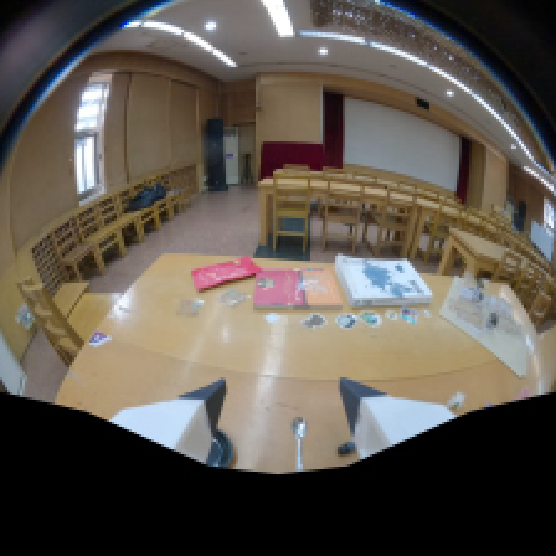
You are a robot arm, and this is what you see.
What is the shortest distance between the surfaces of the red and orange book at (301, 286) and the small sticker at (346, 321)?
29 mm
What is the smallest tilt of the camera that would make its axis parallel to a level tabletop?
34 degrees
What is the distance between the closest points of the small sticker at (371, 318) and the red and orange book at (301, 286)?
55 mm
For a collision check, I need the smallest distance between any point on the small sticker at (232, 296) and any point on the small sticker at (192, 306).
48 mm
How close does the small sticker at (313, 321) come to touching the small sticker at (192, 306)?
268 mm
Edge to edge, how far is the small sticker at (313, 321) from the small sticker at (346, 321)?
25 mm
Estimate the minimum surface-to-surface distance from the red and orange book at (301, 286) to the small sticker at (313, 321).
25 mm
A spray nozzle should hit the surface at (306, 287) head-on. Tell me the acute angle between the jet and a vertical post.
2 degrees
